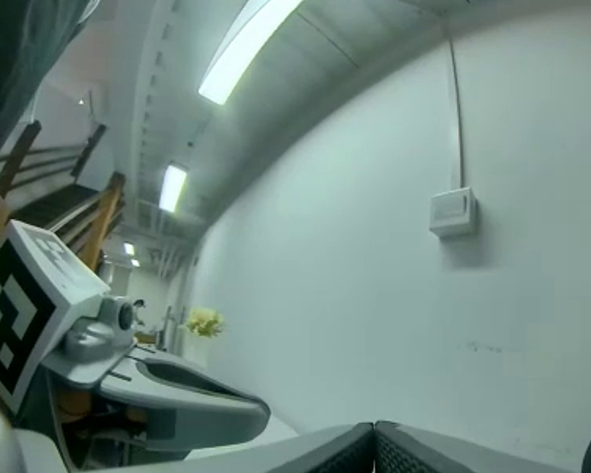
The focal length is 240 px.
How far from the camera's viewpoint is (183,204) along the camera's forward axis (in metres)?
3.797

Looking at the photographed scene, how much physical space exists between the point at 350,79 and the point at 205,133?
1559 mm

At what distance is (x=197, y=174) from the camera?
10.122ft

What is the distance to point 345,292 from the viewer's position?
657 millimetres

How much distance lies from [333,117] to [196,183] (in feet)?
8.086

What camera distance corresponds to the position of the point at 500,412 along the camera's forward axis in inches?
8.15

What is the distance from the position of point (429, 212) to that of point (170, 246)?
425.8cm

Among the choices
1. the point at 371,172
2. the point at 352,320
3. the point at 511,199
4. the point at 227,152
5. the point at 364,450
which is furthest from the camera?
the point at 227,152

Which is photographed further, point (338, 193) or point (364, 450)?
point (338, 193)

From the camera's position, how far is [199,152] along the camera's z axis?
2.705 m

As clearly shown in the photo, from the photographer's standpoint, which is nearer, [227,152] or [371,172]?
[371,172]

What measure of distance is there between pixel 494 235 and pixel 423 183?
0.851ft

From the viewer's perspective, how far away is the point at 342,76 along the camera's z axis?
154.9cm

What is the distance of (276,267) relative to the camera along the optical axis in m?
1.115

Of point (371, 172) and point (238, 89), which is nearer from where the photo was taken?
point (371, 172)

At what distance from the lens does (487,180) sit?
0.408m

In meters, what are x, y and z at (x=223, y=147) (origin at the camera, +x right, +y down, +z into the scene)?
(-0.761, -0.913, 2.568)

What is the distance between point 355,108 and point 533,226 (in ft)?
3.445

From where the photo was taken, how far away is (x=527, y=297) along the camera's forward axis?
254mm

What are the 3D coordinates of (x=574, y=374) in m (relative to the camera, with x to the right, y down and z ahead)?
(0.375, 0.175, 0.140)

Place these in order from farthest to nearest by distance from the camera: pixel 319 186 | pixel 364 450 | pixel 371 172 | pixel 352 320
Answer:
1. pixel 319 186
2. pixel 371 172
3. pixel 352 320
4. pixel 364 450

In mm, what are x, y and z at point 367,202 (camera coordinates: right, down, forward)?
(221, -112, 737)

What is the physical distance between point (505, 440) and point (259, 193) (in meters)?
1.857
